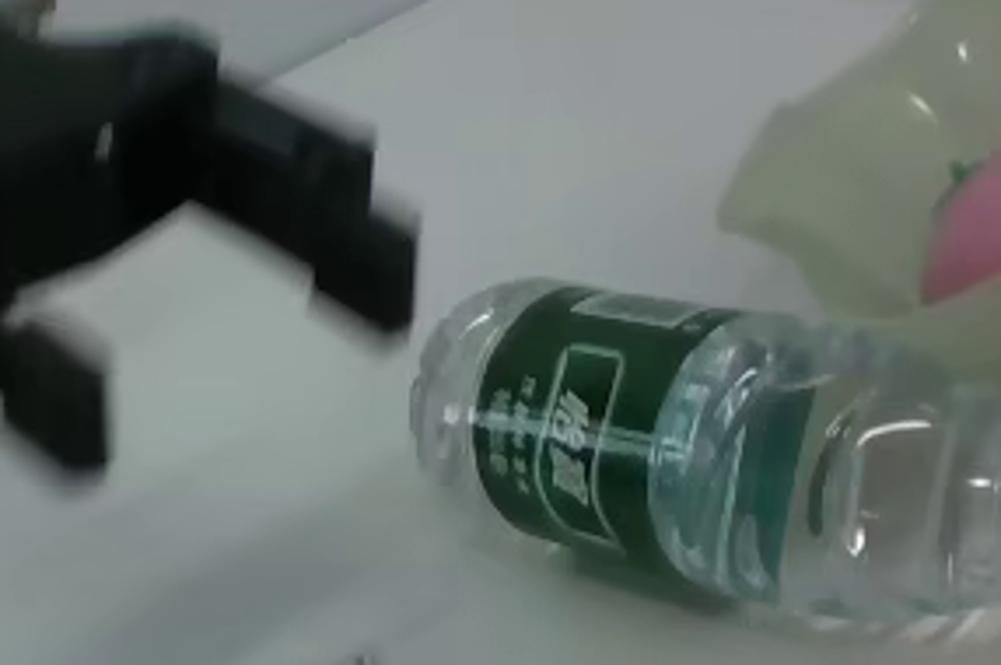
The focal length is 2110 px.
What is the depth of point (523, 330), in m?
0.478
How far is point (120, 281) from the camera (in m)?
0.772
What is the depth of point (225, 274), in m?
0.742
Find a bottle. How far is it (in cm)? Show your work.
Pixel: (782, 463)
Edges: (786, 611), (837, 325)
Size in pixels = sqrt((837 - 786)**2 + (611 - 325)**2) = 291 px
Actual size ~ 5.8 cm
Depth = focal length * actual size / size in pixels = 2110 * 5.8 / 291 = 42.1 cm
